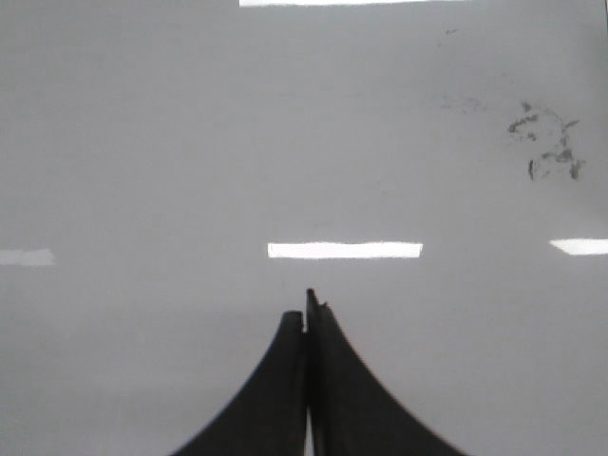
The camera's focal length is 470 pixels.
I need to know: is the spot at [285, 383] nearer the camera than the spot at [322, 284] is? -> yes
How far does the spot at [176, 140] lie from the point of view of this shot? [cm] Answer in a sentence. -> Relative to the camera, the spot at [176, 140] sits at a depth of 35.2 centimetres.
What's the distance from my viewpoint to the spot at [28, 192]? [cm] Tell me briefly. -> The camera depth at the spot at [28, 192] is 34.9 centimetres.
Estimate, in the real 3D scene, the distance from the spot at [322, 284] to the spot at [285, 383]. [cm] Answer in a sentence. -> In the real scene, the spot at [322, 284] and the spot at [285, 383] are separated by 25.4 centimetres, point to point.
camera to the spot at [408, 209] distance pls
[cm] Answer in a sentence. -> The spot at [408, 209] has a depth from the camera of 33.9 centimetres.
